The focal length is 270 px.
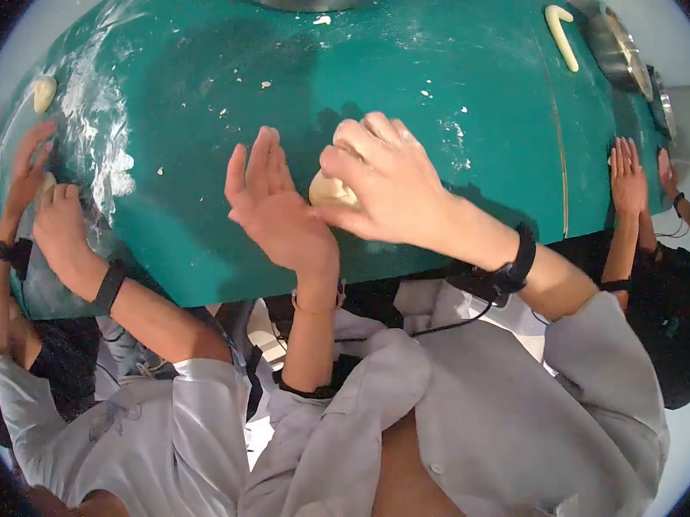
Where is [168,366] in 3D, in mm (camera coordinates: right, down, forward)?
(-246, 151, 287)

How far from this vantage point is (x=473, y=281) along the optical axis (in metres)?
0.269

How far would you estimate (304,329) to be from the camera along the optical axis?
0.878ft

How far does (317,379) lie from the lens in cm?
29.0

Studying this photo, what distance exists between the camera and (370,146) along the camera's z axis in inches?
7.84

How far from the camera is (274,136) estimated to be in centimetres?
22.7

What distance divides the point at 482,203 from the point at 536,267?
13.1 centimetres

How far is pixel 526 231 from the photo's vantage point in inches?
12.84

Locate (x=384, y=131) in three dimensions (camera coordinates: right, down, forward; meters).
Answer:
(0.033, -0.108, 0.207)

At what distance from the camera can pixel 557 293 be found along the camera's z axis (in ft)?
0.703

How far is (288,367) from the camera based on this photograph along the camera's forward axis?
0.290 metres

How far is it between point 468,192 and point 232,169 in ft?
0.903

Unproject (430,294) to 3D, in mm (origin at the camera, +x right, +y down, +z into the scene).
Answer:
(152, 65, 456)

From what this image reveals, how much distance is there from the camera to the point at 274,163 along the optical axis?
24.1cm
